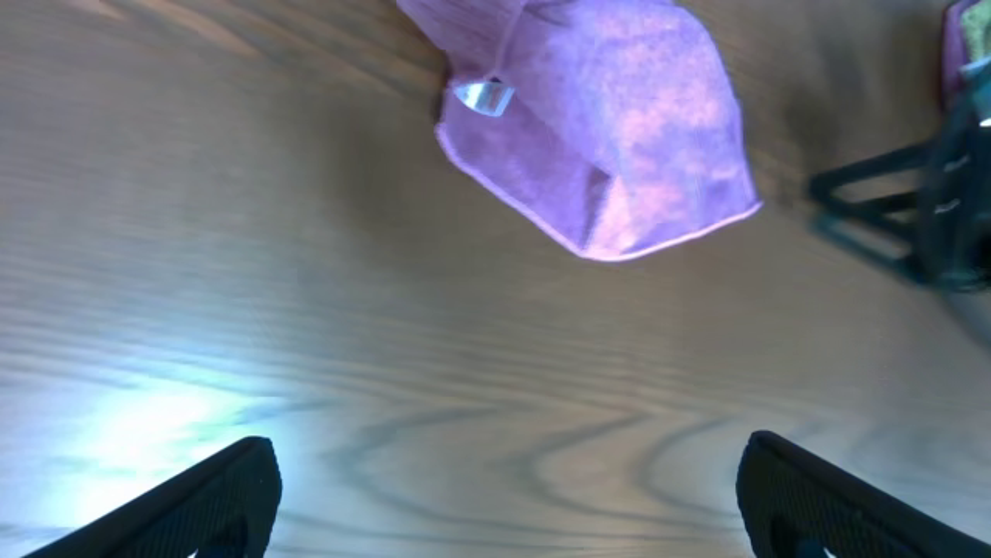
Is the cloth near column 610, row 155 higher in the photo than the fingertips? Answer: yes
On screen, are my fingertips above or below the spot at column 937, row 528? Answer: above
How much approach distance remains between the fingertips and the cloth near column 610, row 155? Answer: ~23.6 cm
